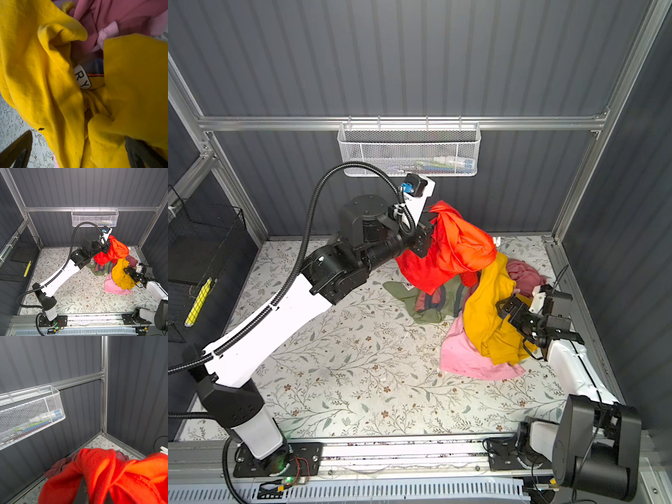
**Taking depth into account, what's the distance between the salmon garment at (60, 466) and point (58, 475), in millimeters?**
~546mm.

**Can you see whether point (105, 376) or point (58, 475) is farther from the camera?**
Point (105, 376).

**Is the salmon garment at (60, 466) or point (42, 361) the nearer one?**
Point (42, 361).

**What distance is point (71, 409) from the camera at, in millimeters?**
~584mm.

